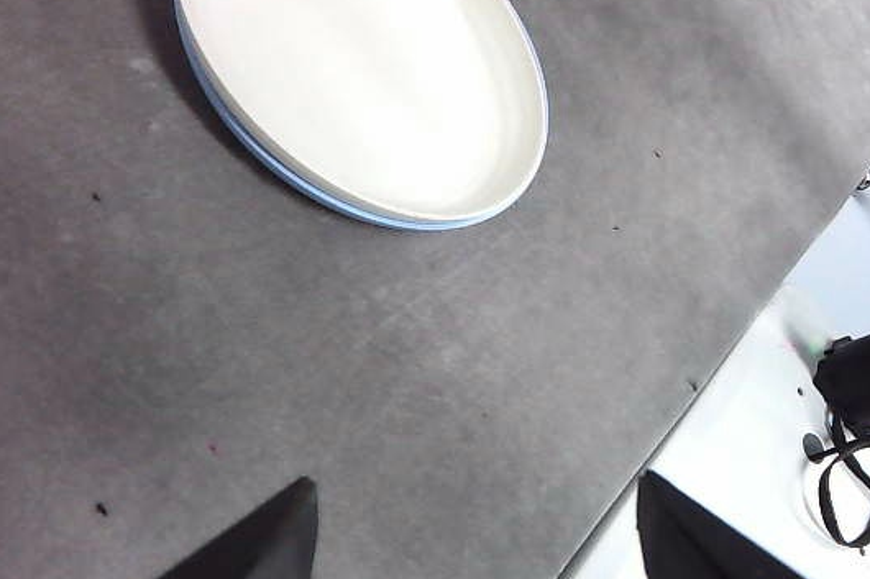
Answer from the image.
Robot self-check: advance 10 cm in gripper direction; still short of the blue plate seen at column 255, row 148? yes
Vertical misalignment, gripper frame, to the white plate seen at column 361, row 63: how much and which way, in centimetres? up: 5.9 cm
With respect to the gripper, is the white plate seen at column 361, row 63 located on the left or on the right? left
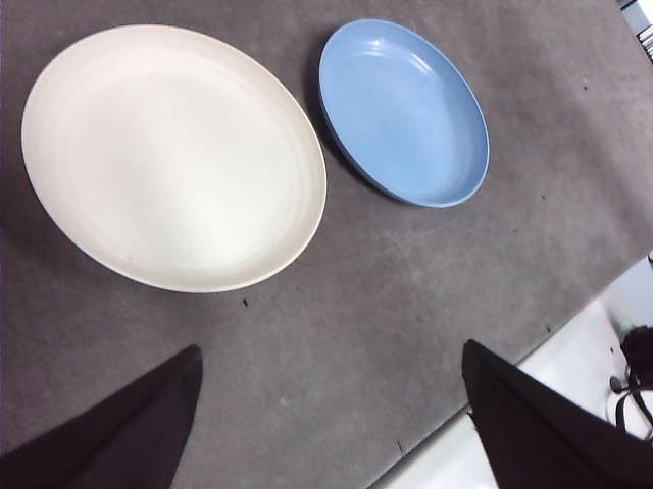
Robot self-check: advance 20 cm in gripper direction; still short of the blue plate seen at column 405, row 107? yes
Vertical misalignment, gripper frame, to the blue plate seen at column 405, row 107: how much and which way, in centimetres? up: 3.7 cm
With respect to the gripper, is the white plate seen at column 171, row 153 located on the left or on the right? left
